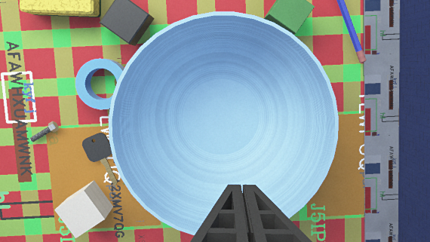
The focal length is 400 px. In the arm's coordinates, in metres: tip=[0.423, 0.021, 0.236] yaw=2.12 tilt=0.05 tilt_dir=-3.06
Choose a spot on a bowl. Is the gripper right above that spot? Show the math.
Bowl: pixel (222, 118)
Spot straight below the gripper: (221, 116)
Error right in the picture ≈ 0.000 m
Error up in the picture ≈ -0.001 m
Picture right, in the arm's axes = (cos(yaw), sin(yaw)) = (cos(2.12), sin(2.12)) = (-0.522, 0.853)
Picture up, in the arm's axes = (-sin(yaw), cos(yaw)) = (-0.853, -0.522)
Move = error right * picture right + error up * picture up = 0.000 * (-0.522, 0.853) + (-0.001) * (-0.853, -0.522) = (0.001, 0.001) m
New position = tip + move = (0.423, 0.021) + (0.001, 0.001) = (0.424, 0.022) m
Length of the move = sqrt(0.001^2 + 0.001^2) = 0.001 m
Lined up (within 0.02 m)? 0.001 < 0.02, so yes
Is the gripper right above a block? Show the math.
Block: pixel (290, 10)
Spot straight below the gripper: (221, 116)
Error right in the picture ≈ 0.061 m
Error up in the picture ≈ 0.106 m
Picture right, in the arm's axes = (cos(yaw), sin(yaw)) = (cos(2.12), sin(2.12)) = (-0.522, 0.853)
Picture up, in the arm's axes = (-sin(yaw), cos(yaw)) = (-0.853, -0.522)
Move = error right * picture right + error up * picture up = 0.061 * (-0.522, 0.853) + 0.106 * (-0.853, -0.522) = (-0.122, -0.003) m
New position = tip + move = (0.423, 0.021) + (-0.122, -0.003) = (0.301, 0.018) m
Length of the move = sqrt((-0.122)^2 + (-0.003)^2) = 0.122 m
Lined up (within 0.02 m)? 0.122 >= 0.02, so no
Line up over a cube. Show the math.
Cube: pixel (126, 20)
Spot straight below the gripper: (221, 116)
Error right in the picture ≈ -0.092 m
Error up in the picture ≈ 0.095 m
Picture right, in the arm's axes = (cos(yaw), sin(yaw)) = (cos(2.12), sin(2.12)) = (-0.522, 0.853)
Picture up, in the arm's axes = (-sin(yaw), cos(yaw)) = (-0.853, -0.522)
Move = error right * picture right + error up * picture up = -0.092 * (-0.522, 0.853) + 0.095 * (-0.853, -0.522) = (-0.033, -0.128) m
New position = tip + move = (0.423, 0.021) + (-0.033, -0.128) = (0.390, -0.107) m
Length of the move = sqrt((-0.033)^2 + (-0.128)^2) = 0.132 m
Lined up before the move (within 0.02 m)? 0.132 >= 0.02, so no
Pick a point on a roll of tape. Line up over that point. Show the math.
Roll of tape: pixel (86, 78)
Spot straight below the gripper: (221, 116)
Error right in the picture ≈ -0.137 m
Error up in the picture ≈ 0.038 m
Picture right, in the arm's axes = (cos(yaw), sin(yaw)) = (cos(2.12), sin(2.12)) = (-0.522, 0.853)
Picture up, in the arm's axes = (-sin(yaw), cos(yaw)) = (-0.853, -0.522)
Move = error right * picture right + error up * picture up = -0.137 * (-0.522, 0.853) + 0.038 * (-0.853, -0.522) = (0.039, -0.137) m
New position = tip + move = (0.423, 0.021) + (0.039, -0.137) = (0.462, -0.116) m
Length of the move = sqrt(0.039^2 + (-0.137)^2) = 0.142 m
Lined up before the move (within 0.02 m)? 0.142 >= 0.02, so no
